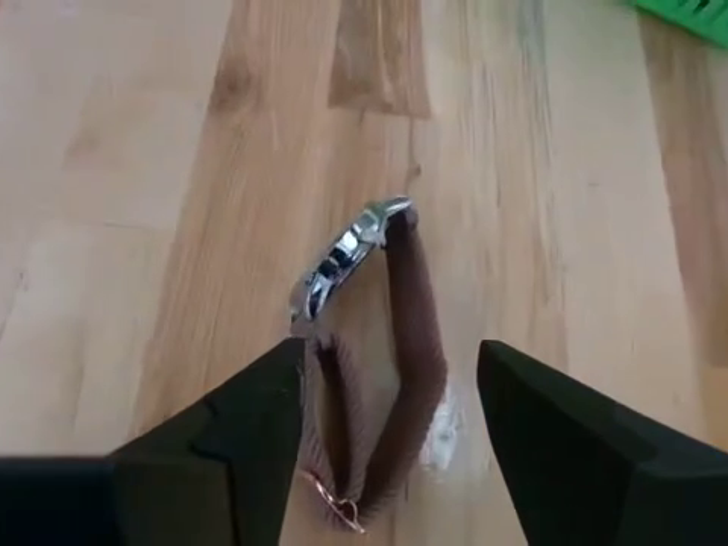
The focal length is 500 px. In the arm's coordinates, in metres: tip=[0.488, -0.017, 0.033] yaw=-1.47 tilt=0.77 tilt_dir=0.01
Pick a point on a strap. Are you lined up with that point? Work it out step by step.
Strap: at (357, 478)
Spot straight below the gripper: (370, 392)
Gap right in the image ≈ -0.004 m
Gap up in the image ≈ -0.024 m
Image right, in the arm's axes = (cos(yaw), sin(yaw)) = (cos(-1.47), sin(-1.47)) = (0.101, -0.995)
Image up, in the arm's axes = (-sin(yaw), cos(yaw)) = (0.995, 0.101)
Move = gap right × image right + gap up × image up = -0.004 × (0.101, -0.995) + (-0.024) × (0.995, 0.101) = (-0.024, 0.002) m
Target = tip + move = (0.488, -0.017) + (-0.024, 0.002) = (0.464, -0.015) m
Length of the move = √((-0.024)² + 0.002²) = 0.024 m
Lined up (within 0.02 m)? 0.024 ≥ 0.02, so no
